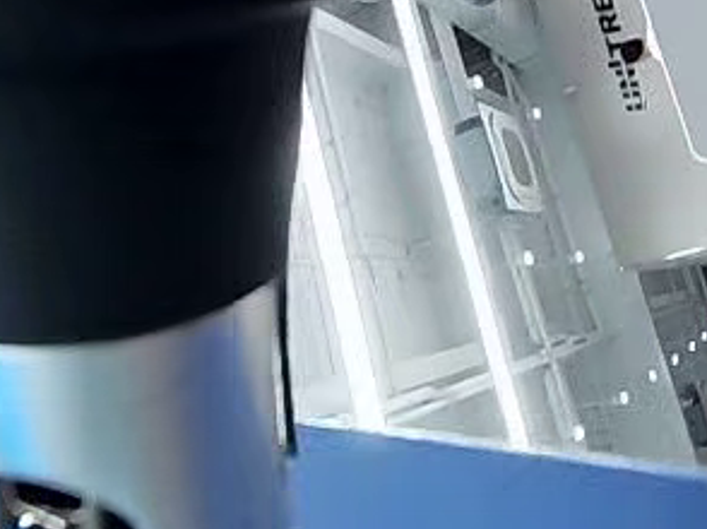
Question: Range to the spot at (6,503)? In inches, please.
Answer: around 2.7 in

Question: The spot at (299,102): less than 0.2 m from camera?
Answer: yes

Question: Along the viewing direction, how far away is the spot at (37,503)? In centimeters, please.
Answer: around 6.6 cm

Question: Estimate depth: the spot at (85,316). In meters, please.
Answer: around 0.055 m

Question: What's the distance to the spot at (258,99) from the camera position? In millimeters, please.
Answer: around 58 mm

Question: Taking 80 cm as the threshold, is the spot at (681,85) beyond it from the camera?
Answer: yes

